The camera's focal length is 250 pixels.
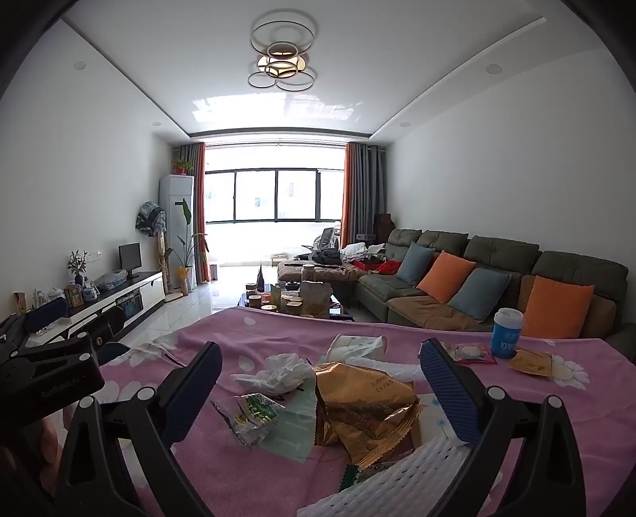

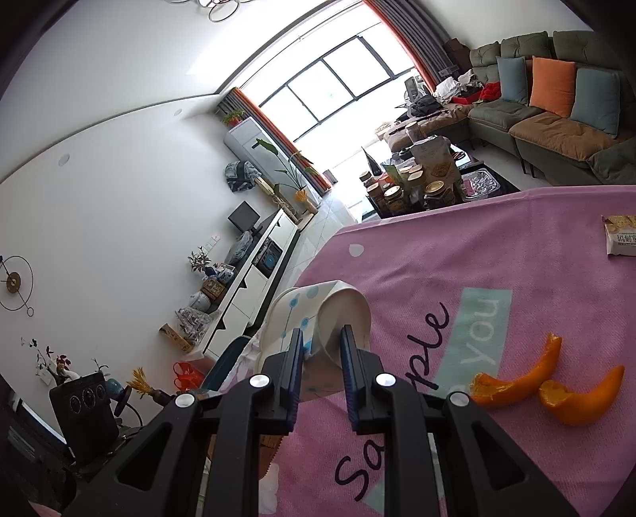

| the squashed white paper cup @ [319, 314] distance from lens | 0.11 meters. |
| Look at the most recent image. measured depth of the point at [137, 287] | 1.51 meters. |
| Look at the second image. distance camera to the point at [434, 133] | 1.69 meters. |
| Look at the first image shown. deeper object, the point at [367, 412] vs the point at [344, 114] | The point at [344, 114]. |
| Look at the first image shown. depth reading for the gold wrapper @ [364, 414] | 0.17 meters. |
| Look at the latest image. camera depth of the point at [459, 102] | 1.63 meters. |
